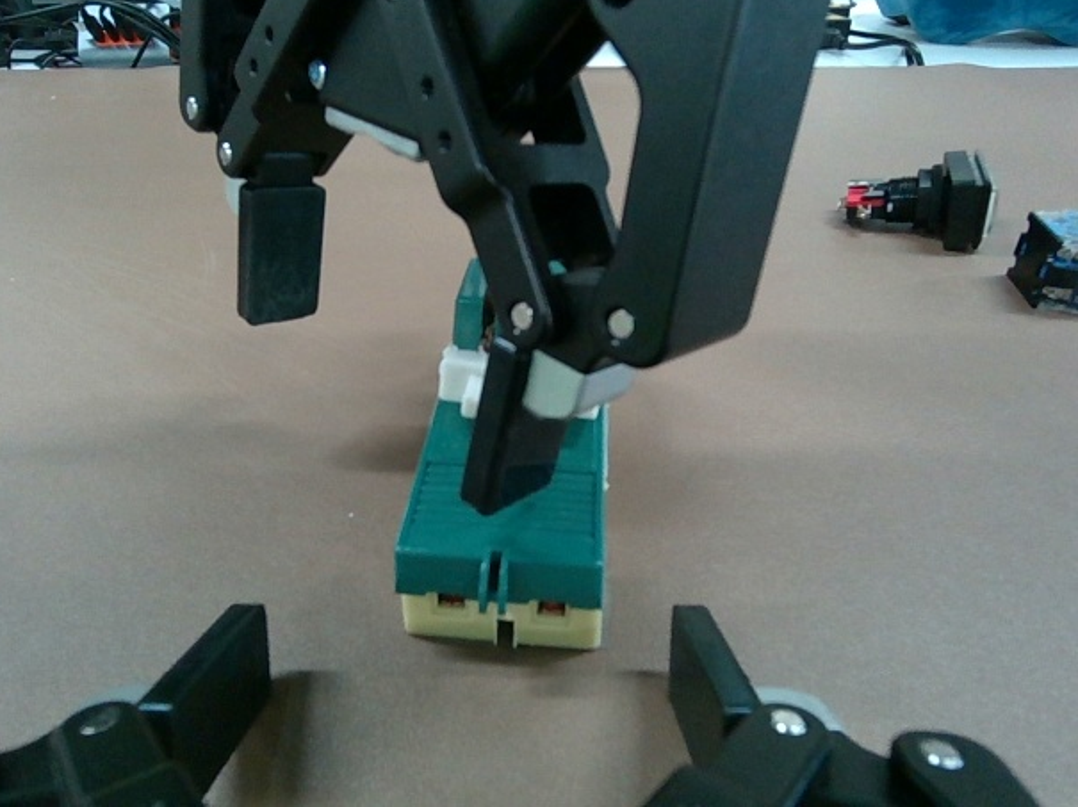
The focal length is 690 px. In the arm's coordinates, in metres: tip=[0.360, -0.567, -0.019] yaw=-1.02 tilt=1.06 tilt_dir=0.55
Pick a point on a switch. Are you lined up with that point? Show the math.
Switch: at (505, 531)
Spot straight below the gripper: (470, 648)
Gap right in the image ≈ 0.009 m
Gap up in the image ≈ 0.003 m
Image right, in the arm's axes = (cos(yaw), sin(yaw)) = (cos(-1.02), sin(-1.02)) = (0.523, -0.852)
Image up, in the arm's axes = (-sin(yaw), cos(yaw)) = (0.852, 0.523)
Move = gap right · image right + gap up · image up = 0.009 · (0.523, -0.852) + 0.003 · (0.852, 0.523) = (0.007, -0.006) m
New position = tip + move = (0.360, -0.567) + (0.007, -0.006) = (0.367, -0.573) m
Length of the move = √(0.007² + (-0.006)²) = 0.009 m
Lined up (within 0.02 m)? 0.009 < 0.02, so yes
